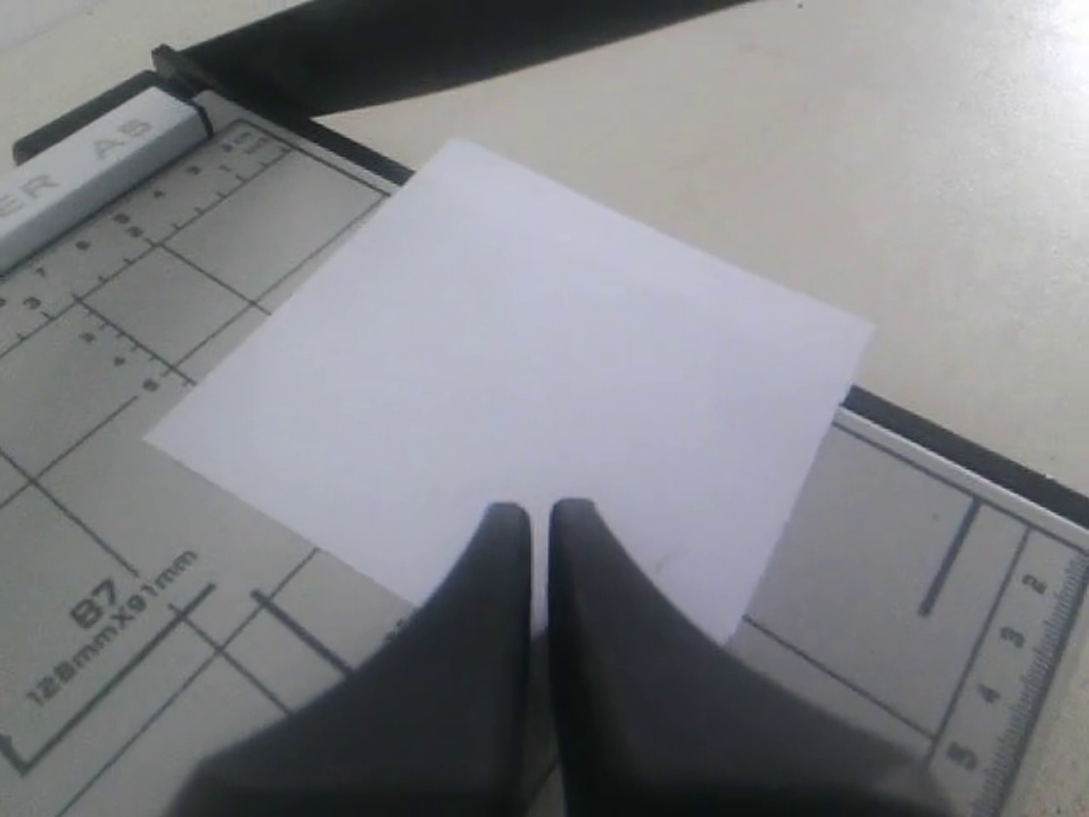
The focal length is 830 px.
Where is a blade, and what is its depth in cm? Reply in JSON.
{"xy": [426, 43], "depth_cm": 16.5}
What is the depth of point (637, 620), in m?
0.08
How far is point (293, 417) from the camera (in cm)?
16.1
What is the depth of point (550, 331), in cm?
17.9
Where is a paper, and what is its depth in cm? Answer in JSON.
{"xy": [511, 341], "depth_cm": 17.6}
